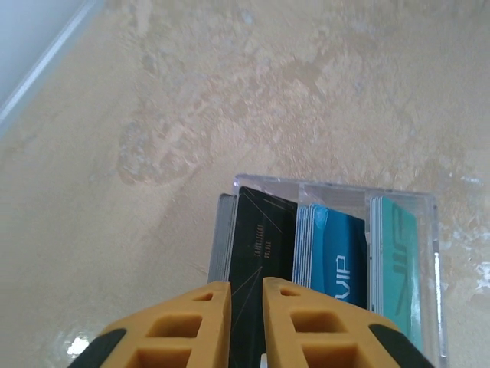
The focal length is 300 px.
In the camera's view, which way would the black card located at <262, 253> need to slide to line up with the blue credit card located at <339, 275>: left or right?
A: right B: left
A: right

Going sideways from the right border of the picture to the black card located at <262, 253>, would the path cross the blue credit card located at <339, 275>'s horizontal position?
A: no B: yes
B: yes

